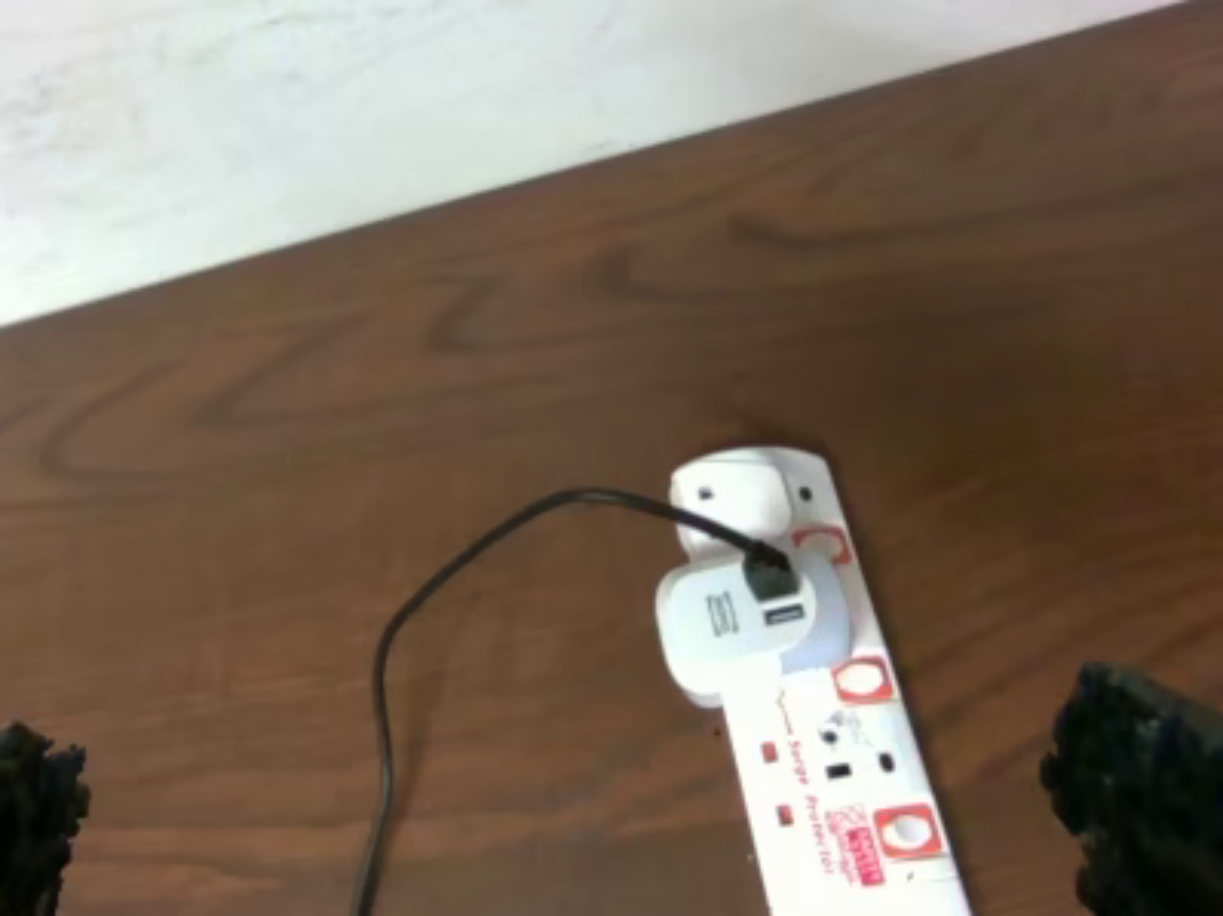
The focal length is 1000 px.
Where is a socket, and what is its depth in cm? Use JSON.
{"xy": [853, 794], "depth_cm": 35.2}
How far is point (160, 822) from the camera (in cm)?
44.5
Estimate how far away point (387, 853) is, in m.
0.411
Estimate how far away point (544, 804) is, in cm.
40.4
